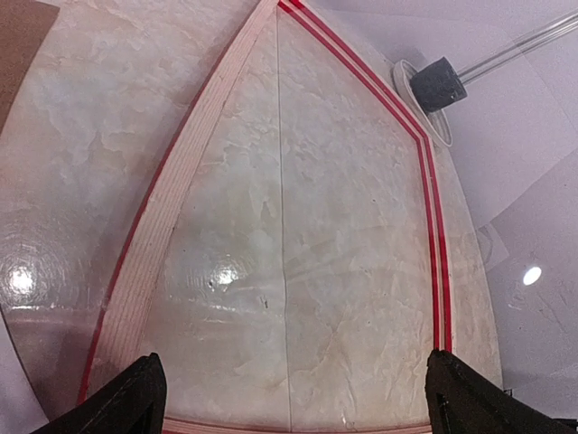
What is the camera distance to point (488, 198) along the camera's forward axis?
612 mm

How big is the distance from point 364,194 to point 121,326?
24.0 cm

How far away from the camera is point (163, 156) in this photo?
0.163 m

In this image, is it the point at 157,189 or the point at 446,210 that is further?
the point at 446,210

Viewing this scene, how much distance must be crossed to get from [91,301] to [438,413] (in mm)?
139

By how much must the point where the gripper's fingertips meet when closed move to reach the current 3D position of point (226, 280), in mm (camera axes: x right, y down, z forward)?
(-35, -17, 72)

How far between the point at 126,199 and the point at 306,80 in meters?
0.222

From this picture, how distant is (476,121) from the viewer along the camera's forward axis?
25.24 inches

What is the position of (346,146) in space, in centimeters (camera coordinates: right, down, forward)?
(5.5, -7.0, 30.3)

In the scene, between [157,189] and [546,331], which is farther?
[546,331]

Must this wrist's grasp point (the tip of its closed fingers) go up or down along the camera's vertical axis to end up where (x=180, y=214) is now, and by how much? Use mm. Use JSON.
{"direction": "up", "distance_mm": 52}

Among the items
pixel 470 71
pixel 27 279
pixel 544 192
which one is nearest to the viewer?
pixel 27 279

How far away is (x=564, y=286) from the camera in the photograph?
1.521 feet

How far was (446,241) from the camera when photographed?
1.271 ft

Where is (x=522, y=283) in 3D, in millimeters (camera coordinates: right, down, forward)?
(484, 137, 532)

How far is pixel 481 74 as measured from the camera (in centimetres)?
62.6

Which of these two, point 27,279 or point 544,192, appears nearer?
point 27,279

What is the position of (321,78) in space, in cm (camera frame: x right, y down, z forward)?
(3.4, -15.0, 32.0)

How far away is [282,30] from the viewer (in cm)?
30.1

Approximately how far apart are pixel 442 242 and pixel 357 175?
0.575 ft

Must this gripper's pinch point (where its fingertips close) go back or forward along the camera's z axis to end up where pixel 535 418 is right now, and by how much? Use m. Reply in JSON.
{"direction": "back", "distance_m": 0.047}

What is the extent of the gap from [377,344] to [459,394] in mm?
178

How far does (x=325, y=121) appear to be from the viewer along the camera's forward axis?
0.292m

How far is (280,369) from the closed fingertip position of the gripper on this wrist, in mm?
84

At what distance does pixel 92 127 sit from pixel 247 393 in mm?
160

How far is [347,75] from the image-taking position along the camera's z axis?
37.1 centimetres

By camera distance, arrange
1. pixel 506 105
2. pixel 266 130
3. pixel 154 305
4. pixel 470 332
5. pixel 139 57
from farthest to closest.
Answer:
pixel 506 105 → pixel 470 332 → pixel 266 130 → pixel 139 57 → pixel 154 305
